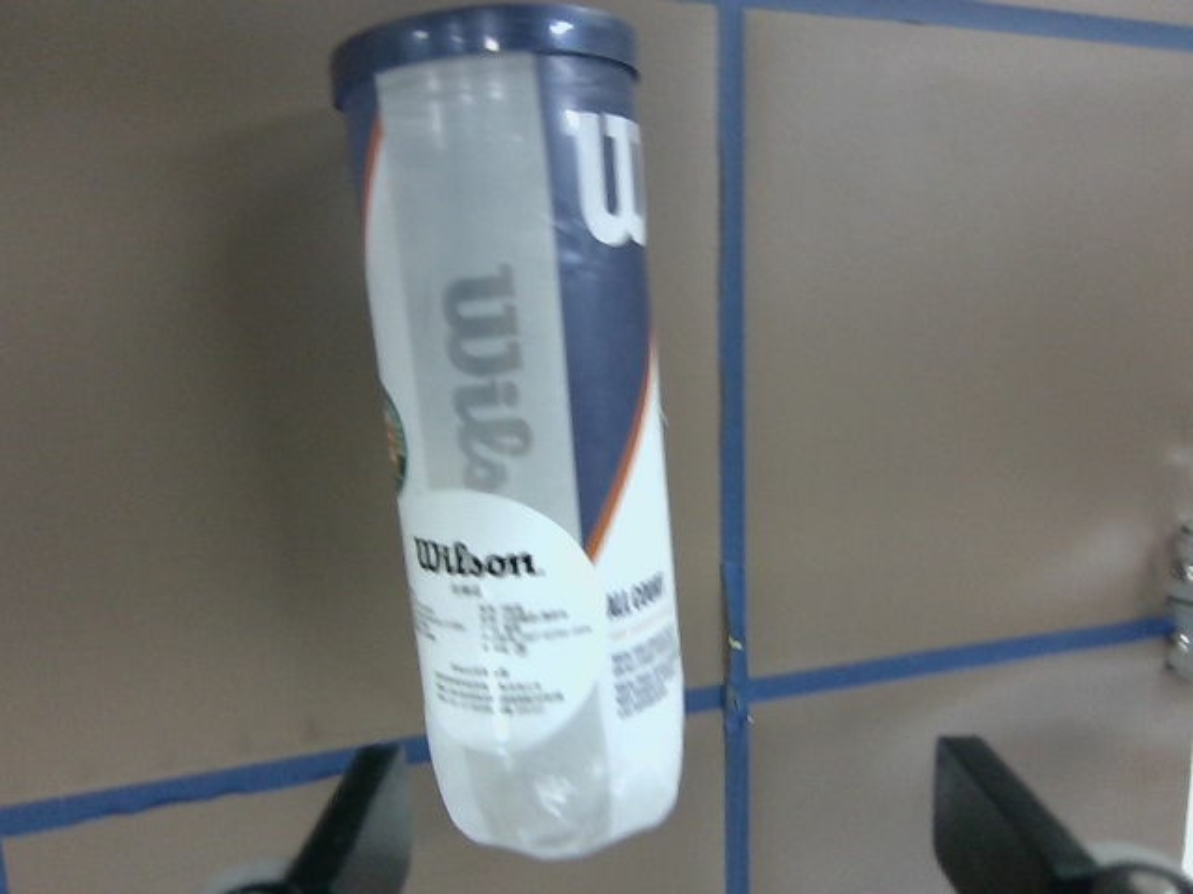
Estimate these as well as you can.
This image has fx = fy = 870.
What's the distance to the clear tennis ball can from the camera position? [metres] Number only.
0.193
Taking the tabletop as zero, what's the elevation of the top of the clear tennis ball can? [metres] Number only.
0.078
